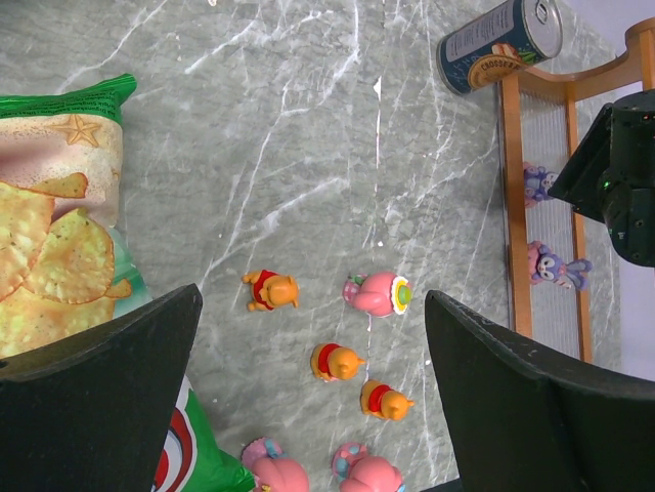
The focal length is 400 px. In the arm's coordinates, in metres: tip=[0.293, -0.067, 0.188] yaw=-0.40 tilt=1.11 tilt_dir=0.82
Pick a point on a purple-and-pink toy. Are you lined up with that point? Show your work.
Purple-and-pink toy: at (360, 472)
Spot straight below the gripper: (181, 294)
Error right in the picture ≈ 0.144 m
Error up in the picture ≈ -0.144 m
Picture right, in the arm's axes = (cos(yaw), sin(yaw)) = (cos(-0.40), sin(-0.40)) = (0.921, -0.389)
Picture up, in the arm's axes = (-sin(yaw), cos(yaw)) = (0.389, 0.921)
Move = error right * picture right + error up * picture up = 0.144 * (0.921, -0.389) + (-0.144) * (0.389, 0.921) = (0.077, -0.189) m
New position = tip + move = (0.293, -0.067) + (0.077, -0.189) = (0.370, -0.256) m
Length of the move = sqrt(0.077^2 + (-0.189)^2) = 0.204 m
Lined up (within 0.02 m)? 0.204 >= 0.02, so no
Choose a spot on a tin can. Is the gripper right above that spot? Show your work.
Tin can: at (515, 36)
Spot straight below the gripper: (181, 294)
Error right in the picture ≈ 0.277 m
Error up in the picture ≈ 0.255 m
Picture right, in the arm's axes = (cos(yaw), sin(yaw)) = (cos(-0.40), sin(-0.40)) = (0.921, -0.389)
Picture up, in the arm's axes = (-sin(yaw), cos(yaw)) = (0.389, 0.921)
Move = error right * picture right + error up * picture up = 0.277 * (0.921, -0.389) + 0.255 * (0.389, 0.921) = (0.354, 0.127) m
New position = tip + move = (0.293, -0.067) + (0.354, 0.127) = (0.647, 0.060) m
Length of the move = sqrt(0.354^2 + 0.127^2) = 0.376 m
Lined up (within 0.02 m)? 0.376 >= 0.02, so no
